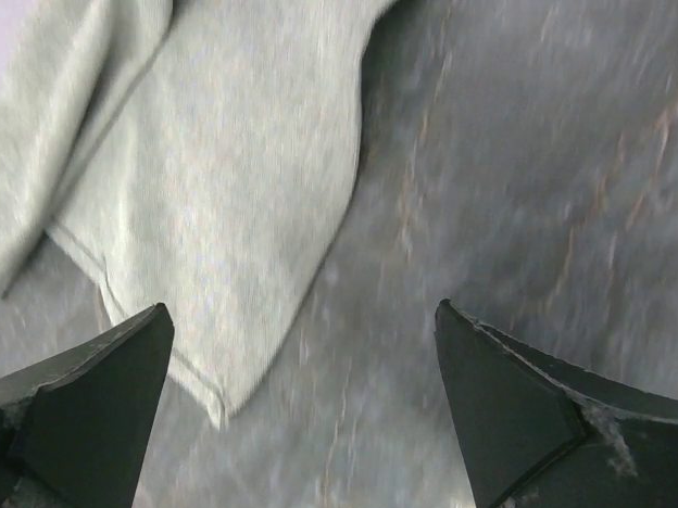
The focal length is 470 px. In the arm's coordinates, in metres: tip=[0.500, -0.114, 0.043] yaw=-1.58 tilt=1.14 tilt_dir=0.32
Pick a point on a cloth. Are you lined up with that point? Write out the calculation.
Cloth: at (164, 152)
Going straight down, the gripper lands at: (353, 317)
Offset right in the picture ≈ -0.112 m
Offset up in the picture ≈ 0.089 m
Picture right, in the arm's axes = (cos(yaw), sin(yaw)) = (cos(-1.58), sin(-1.58)) = (-0.009, -1.000)
Picture up, in the arm's axes = (-sin(yaw), cos(yaw)) = (1.000, -0.009)
Move = offset right × picture right + offset up × picture up = -0.112 × (-0.009, -1.000) + 0.089 × (1.000, -0.009) = (0.090, 0.111) m
Goal = tip + move = (0.500, -0.114) + (0.090, 0.111) = (0.590, -0.003) m
Length of the move = √(0.090² + 0.111²) = 0.143 m
Lined up (within 0.02 m)? 0.143 ≥ 0.02, so no
